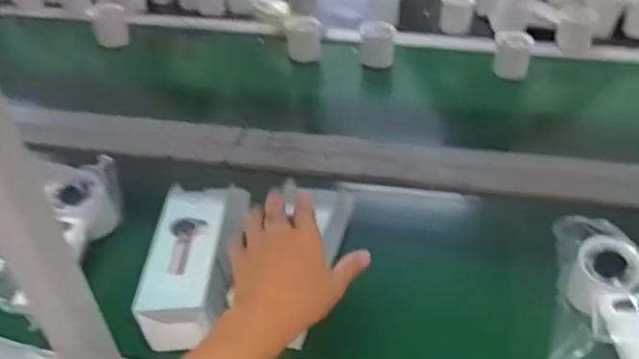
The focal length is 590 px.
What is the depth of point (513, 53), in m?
0.925
